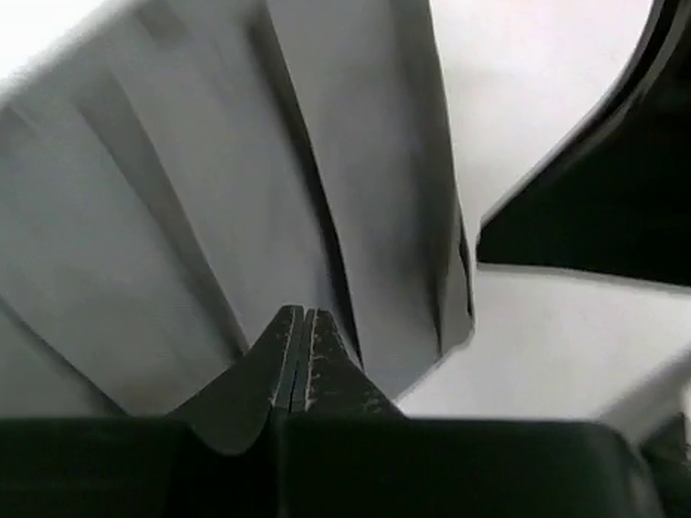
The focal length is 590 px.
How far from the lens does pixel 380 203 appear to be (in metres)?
0.326

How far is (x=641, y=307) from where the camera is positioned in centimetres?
56.1

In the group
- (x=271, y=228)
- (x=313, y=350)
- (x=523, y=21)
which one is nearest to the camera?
(x=313, y=350)

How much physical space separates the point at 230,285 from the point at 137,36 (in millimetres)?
113

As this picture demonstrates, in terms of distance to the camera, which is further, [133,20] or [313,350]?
[133,20]

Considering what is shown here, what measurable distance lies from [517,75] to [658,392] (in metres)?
0.363

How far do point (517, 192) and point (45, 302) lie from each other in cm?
18.4

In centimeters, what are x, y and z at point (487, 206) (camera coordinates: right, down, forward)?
(9.9, -3.8, 41.2)

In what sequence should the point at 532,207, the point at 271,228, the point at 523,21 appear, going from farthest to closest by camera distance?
1. the point at 523,21
2. the point at 271,228
3. the point at 532,207

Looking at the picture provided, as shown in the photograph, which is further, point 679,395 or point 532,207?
point 679,395

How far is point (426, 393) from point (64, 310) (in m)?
0.182

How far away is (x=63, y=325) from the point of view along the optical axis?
224 millimetres

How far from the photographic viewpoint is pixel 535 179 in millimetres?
212

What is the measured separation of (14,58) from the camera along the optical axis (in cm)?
22.5

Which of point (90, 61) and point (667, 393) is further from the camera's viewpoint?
point (667, 393)

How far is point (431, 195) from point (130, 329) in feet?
0.628

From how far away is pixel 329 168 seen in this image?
0.980ft

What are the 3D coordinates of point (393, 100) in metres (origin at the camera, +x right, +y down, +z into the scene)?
(0.027, -0.090, 0.328)

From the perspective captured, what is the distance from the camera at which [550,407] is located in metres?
0.469

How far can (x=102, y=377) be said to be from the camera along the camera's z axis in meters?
0.233

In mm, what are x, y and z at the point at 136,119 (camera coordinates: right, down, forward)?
(-86, -58, 236)

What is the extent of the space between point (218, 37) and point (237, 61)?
0.043 feet

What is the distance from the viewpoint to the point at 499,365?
0.427m
